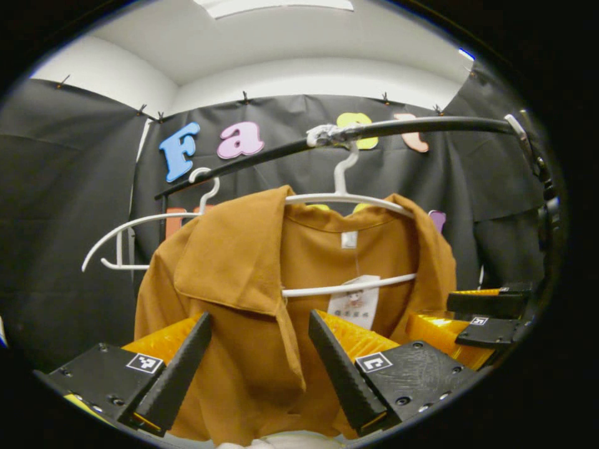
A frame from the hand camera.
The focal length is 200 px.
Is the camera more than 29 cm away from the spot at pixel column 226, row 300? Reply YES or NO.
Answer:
NO
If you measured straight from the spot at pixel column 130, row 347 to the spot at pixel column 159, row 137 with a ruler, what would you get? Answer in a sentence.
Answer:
The spot at pixel column 130, row 347 and the spot at pixel column 159, row 137 sit about 115.5 cm from each other.
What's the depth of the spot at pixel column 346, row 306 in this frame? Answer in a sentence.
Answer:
Seen from the camera, the spot at pixel column 346, row 306 lies at a depth of 18.1 cm.
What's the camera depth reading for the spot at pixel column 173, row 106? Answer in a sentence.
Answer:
The z-distance from the camera to the spot at pixel column 173, row 106 is 129.2 cm.
